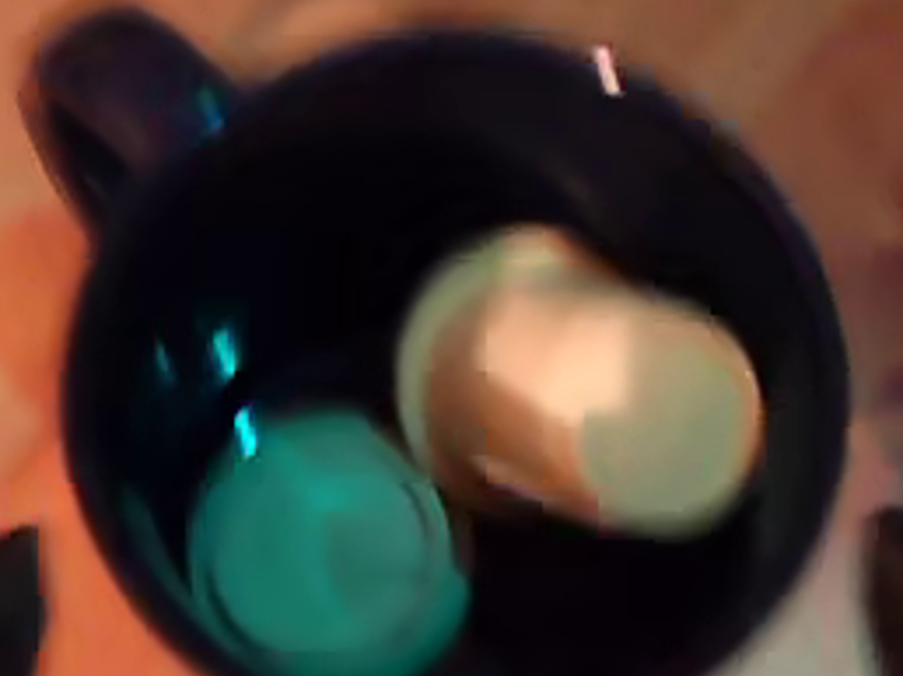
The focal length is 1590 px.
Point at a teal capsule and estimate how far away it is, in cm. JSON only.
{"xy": [330, 565], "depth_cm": 20.2}
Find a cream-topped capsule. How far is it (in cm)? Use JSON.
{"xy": [589, 387], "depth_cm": 18.0}
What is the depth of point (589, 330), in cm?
18.4
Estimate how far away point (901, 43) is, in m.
0.293
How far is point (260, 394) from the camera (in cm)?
21.4
